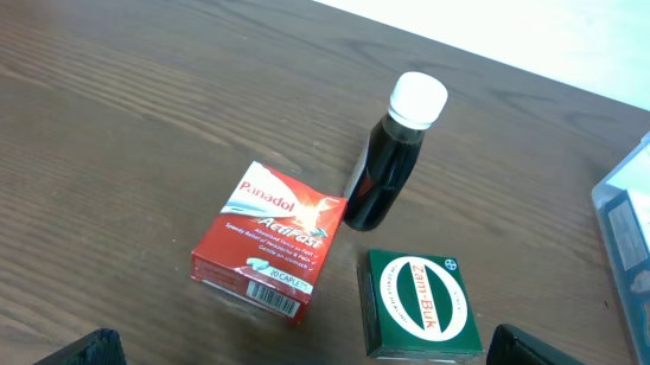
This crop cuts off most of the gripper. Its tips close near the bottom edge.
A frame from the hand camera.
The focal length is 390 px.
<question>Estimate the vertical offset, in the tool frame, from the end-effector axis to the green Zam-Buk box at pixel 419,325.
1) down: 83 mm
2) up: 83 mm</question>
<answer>1</answer>
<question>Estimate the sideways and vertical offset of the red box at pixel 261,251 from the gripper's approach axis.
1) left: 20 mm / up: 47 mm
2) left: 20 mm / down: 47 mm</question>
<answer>2</answer>
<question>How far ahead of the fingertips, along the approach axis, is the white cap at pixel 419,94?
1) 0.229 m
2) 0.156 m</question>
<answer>2</answer>
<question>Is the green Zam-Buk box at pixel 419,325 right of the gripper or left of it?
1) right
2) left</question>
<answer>1</answer>
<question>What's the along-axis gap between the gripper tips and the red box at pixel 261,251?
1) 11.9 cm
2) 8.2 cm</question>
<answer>1</answer>
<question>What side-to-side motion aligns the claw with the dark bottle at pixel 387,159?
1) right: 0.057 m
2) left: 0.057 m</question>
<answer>1</answer>
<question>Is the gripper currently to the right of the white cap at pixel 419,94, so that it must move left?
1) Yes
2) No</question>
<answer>2</answer>
